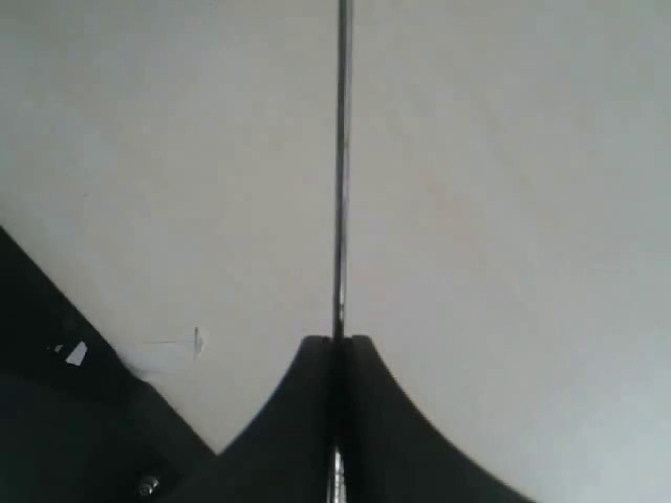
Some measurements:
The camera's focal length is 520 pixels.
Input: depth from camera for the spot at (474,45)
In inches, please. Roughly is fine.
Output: approx. 8 inches
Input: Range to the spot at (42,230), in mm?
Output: approx. 250 millimeters
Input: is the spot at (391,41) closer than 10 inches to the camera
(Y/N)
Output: Y
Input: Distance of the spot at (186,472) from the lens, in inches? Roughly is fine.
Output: approx. 10 inches
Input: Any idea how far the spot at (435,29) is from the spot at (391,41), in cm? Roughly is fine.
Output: approx. 2 centimeters
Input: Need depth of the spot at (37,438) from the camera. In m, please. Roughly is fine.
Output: approx. 0.26 meters
